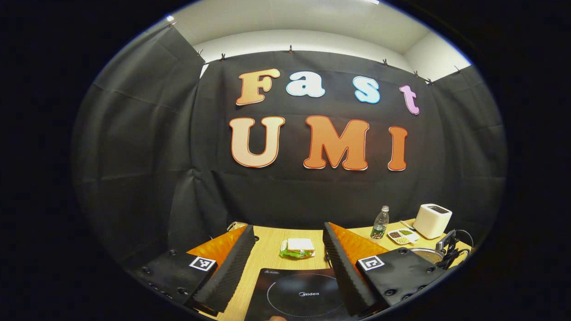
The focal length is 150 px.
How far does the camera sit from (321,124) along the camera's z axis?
2.318 ft

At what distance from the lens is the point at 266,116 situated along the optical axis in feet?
2.463

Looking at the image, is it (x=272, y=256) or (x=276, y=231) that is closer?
(x=272, y=256)

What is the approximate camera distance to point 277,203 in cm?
77.1

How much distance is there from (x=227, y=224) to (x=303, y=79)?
1122 mm

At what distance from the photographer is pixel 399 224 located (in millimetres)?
592

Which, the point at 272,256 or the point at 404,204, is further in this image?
the point at 404,204

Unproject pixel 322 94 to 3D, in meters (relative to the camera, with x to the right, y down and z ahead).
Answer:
(0.205, -0.417, 0.716)

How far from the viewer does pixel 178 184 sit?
0.622m

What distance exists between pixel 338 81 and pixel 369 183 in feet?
2.225

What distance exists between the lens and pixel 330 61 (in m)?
0.700

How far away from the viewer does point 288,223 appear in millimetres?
774

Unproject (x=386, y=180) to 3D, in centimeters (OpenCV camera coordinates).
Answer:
(56.6, 12.6, 67.6)

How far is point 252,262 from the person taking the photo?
0.394 m

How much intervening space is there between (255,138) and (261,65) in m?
0.568

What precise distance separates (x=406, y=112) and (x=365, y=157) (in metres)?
0.466

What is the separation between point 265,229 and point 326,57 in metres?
1.244

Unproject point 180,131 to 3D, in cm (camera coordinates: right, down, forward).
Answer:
(-59.5, -18.8, 66.0)

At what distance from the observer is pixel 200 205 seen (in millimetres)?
735

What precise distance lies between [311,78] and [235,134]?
0.572m
